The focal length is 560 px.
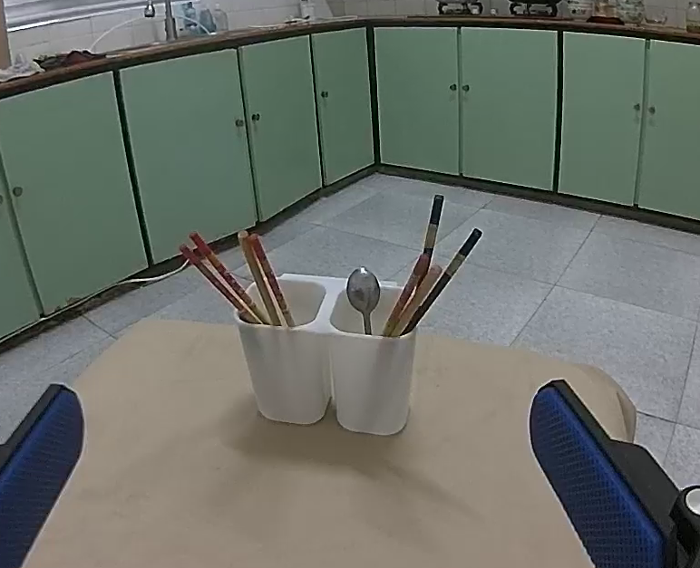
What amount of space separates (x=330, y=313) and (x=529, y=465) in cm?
21.6

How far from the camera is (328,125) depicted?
2403mm

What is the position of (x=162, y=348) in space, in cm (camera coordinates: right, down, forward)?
(-21.7, 7.8, 62.6)

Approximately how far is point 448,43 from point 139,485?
7.513 ft

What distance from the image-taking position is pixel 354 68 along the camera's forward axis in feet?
8.059

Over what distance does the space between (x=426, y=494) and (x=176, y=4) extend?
2.391m

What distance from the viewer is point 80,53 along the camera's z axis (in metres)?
1.552

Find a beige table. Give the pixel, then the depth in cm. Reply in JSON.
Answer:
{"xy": [306, 563], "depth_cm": 37.3}

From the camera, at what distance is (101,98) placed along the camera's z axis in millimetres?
1508

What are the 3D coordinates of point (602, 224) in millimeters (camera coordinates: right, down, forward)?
(1028, -221, 2093)

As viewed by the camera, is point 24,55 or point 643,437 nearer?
point 643,437

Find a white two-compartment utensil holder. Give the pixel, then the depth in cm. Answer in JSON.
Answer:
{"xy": [334, 368], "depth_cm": 46.4}

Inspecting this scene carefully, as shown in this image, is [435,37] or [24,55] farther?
[435,37]

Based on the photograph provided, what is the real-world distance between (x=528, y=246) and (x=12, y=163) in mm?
1730

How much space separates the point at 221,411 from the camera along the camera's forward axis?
0.526 metres

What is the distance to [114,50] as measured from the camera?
1.825m

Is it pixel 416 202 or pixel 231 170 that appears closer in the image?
pixel 231 170

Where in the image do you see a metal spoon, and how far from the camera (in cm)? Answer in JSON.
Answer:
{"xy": [363, 295], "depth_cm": 48.4}

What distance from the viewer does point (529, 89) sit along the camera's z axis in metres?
2.146

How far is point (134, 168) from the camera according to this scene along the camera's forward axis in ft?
5.515
